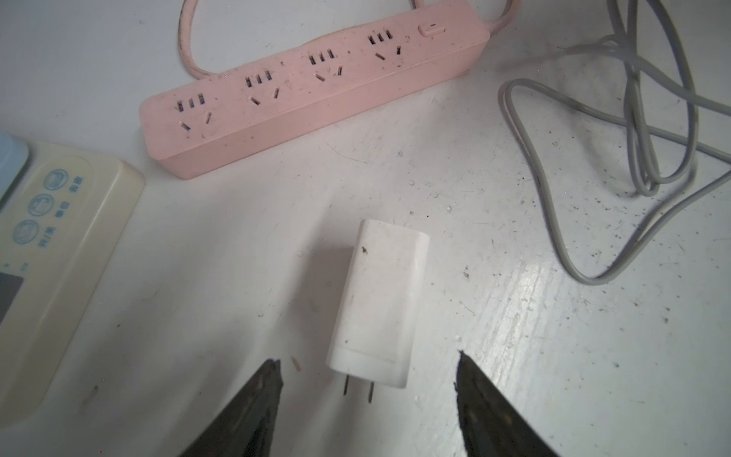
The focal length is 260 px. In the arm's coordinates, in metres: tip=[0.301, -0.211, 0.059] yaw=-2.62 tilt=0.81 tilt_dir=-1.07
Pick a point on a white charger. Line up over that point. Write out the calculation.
White charger: pixel (376, 304)
Spot straight below the gripper: (364, 368)
Error right in the picture: about 0.005 m
Error up in the picture: about 0.020 m
Picture right, in the arm's axes = (cos(yaw), sin(yaw)) = (cos(-2.62), sin(-2.62)) = (-0.867, -0.498)
Picture up, in the arm's axes = (-sin(yaw), cos(yaw)) = (0.498, -0.867)
Move = error right * picture right + error up * picture up = 0.005 * (-0.867, -0.498) + 0.020 * (0.498, -0.867) = (0.006, -0.020) m
New position = tip + move = (0.301, -0.211) + (0.006, -0.020) = (0.307, -0.231) m
Length of the move = sqrt(0.006^2 + (-0.020)^2) = 0.021 m
Lined up already (within 0.02 m)? 0.021 >= 0.02, so no
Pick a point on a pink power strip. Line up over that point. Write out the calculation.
Pink power strip: pixel (316, 90)
Spot straight below the gripper: (364, 368)
Error right in the picture: about -0.028 m
Error up in the picture: about 0.142 m
Picture right, in the arm's axes = (cos(yaw), sin(yaw)) = (cos(-2.62), sin(-2.62)) = (-0.867, -0.498)
Picture up, in the arm's axes = (-sin(yaw), cos(yaw)) = (0.498, -0.867)
Move = error right * picture right + error up * picture up = -0.028 * (-0.867, -0.498) + 0.142 * (0.498, -0.867) = (0.095, -0.109) m
New position = tip + move = (0.301, -0.211) + (0.095, -0.109) = (0.396, -0.320) m
Length of the move = sqrt(0.095^2 + (-0.109)^2) = 0.145 m
Lined up already (within 0.02 m)? 0.145 >= 0.02, so no
